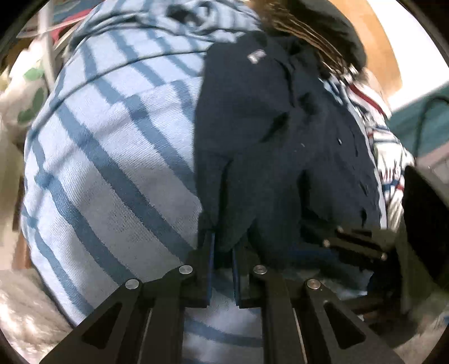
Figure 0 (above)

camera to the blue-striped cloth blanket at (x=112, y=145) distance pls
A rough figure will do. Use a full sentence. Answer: The range from the camera to the blue-striped cloth blanket at (x=112, y=145) is 116mm.
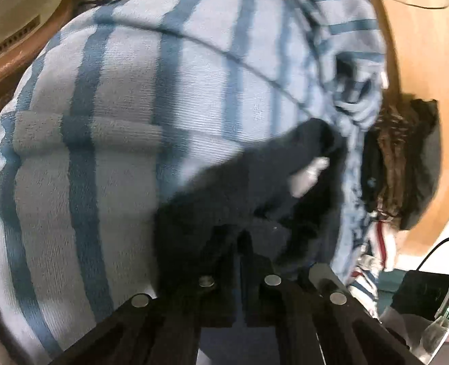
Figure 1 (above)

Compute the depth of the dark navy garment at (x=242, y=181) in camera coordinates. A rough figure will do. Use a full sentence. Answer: The distance from the camera to the dark navy garment at (x=242, y=181) comes out to 161mm.
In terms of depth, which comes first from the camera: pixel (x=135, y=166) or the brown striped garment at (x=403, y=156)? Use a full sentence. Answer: Out of pixel (x=135, y=166) and the brown striped garment at (x=403, y=156), closest to the camera is pixel (x=135, y=166).
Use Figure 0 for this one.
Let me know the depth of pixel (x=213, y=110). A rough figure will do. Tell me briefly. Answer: Measured from the camera, pixel (x=213, y=110) is 173mm away.
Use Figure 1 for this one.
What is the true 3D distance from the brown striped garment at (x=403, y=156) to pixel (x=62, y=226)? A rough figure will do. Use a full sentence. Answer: Measured in 3D, the distance from the brown striped garment at (x=403, y=156) to pixel (x=62, y=226) is 521mm.
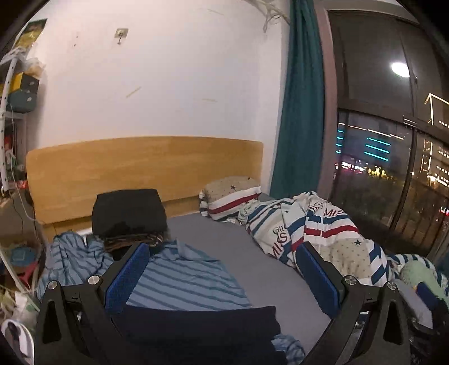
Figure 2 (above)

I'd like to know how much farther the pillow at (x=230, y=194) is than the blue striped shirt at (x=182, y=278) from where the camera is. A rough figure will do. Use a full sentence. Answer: Seen from the camera, the pillow at (x=230, y=194) lies further off than the blue striped shirt at (x=182, y=278) by about 396mm.
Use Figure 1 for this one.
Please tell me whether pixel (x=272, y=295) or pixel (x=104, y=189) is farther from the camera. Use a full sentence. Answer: As for pixel (x=272, y=295) and pixel (x=104, y=189), the farther away is pixel (x=104, y=189).
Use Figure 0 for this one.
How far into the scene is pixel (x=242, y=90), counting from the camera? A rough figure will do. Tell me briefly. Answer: The camera sees pixel (x=242, y=90) at a depth of 189mm.
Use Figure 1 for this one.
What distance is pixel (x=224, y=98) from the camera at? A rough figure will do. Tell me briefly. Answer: The distance between the lens and pixel (x=224, y=98) is 136mm.
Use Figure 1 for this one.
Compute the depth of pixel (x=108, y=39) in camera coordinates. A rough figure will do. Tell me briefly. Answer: Pixel (x=108, y=39) is at a depth of 76mm.
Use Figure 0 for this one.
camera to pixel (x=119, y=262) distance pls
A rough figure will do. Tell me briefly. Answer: Pixel (x=119, y=262) lies at roughly 102mm from the camera.
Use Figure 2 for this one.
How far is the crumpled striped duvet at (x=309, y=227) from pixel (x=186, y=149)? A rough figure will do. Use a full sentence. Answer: The straight-line distance between the crumpled striped duvet at (x=309, y=227) and pixel (x=186, y=149) is 751mm.
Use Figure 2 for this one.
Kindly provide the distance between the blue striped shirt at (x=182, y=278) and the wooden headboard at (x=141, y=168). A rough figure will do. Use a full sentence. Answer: The 3D distance between the blue striped shirt at (x=182, y=278) and the wooden headboard at (x=141, y=168) comes to 557mm.
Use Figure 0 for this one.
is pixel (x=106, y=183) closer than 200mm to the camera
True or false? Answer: true
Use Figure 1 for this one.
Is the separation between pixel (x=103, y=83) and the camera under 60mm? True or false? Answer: false
